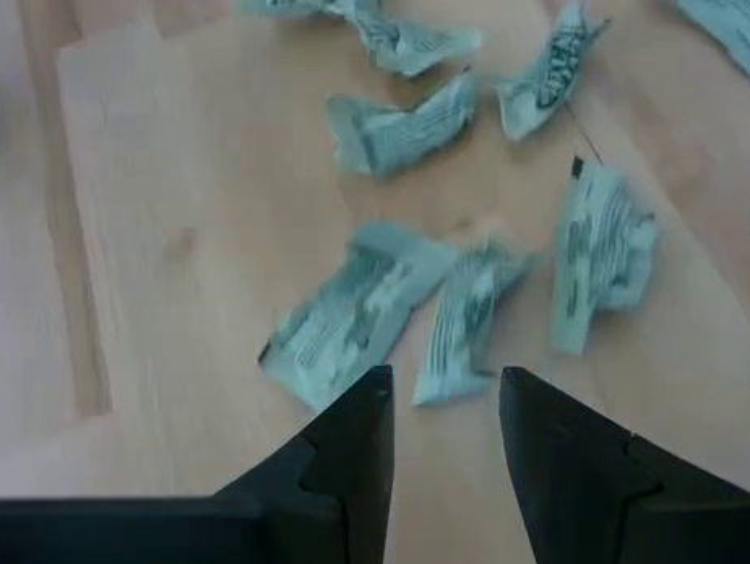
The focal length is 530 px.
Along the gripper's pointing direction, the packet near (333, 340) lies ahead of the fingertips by 0.036 metres.
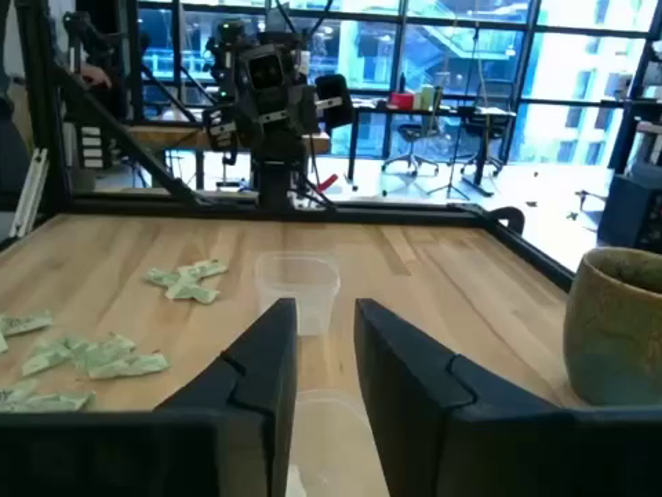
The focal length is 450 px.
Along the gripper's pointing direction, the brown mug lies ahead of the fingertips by 0.171 metres.
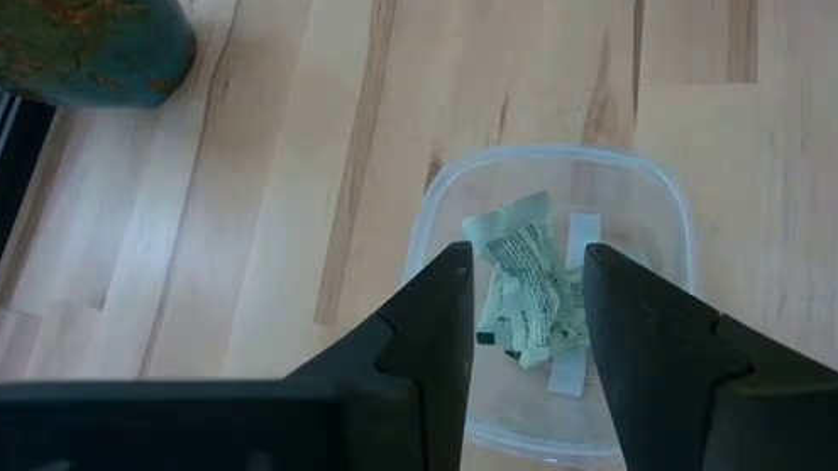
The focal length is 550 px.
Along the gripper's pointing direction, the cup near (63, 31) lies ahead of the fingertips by 0.146 metres.
